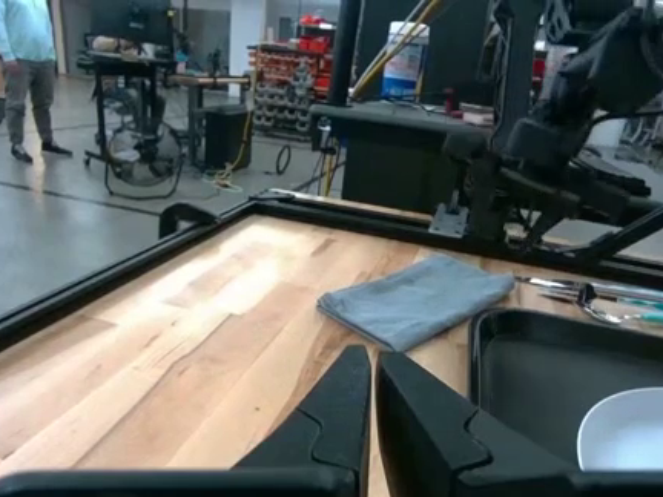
Right now, the grey napkin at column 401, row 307 is 44.9 centimetres from the gripper tips.
